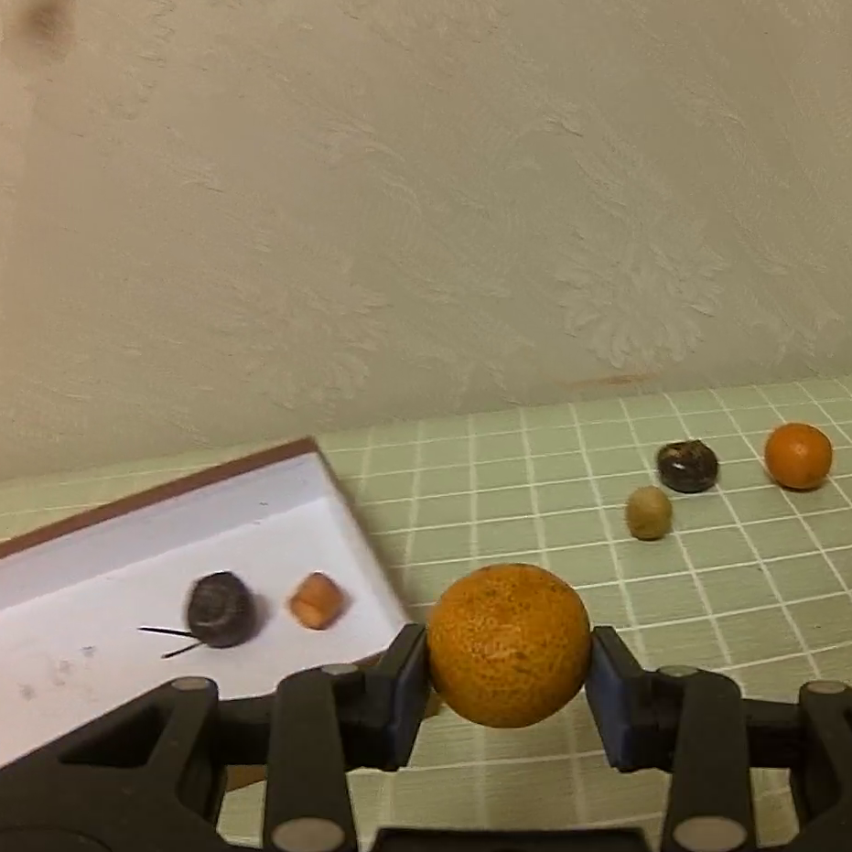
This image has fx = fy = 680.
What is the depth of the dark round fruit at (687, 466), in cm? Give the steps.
Real size ≈ 3.8 cm
Edges: (656, 466), (717, 466)
Apparent size = 717 − 656 = 61 px
Distance = focal length × real size / apparent size = 680 × 3.8 / 61 = 42.4 cm
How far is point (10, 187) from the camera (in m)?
0.41
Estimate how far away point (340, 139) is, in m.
0.44
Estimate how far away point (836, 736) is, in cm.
7.9
